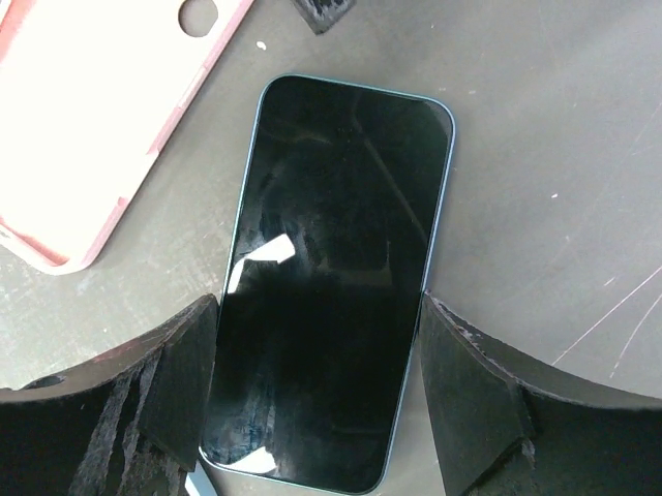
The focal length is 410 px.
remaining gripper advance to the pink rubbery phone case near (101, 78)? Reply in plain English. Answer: In the pointing direction, the distance still to close between the jaws and the pink rubbery phone case near (101, 78) is 8 cm.
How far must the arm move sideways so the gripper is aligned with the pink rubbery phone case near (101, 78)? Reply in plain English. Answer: Relative to the jaws, the side-to-side position of the pink rubbery phone case near (101, 78) is 9 cm left.
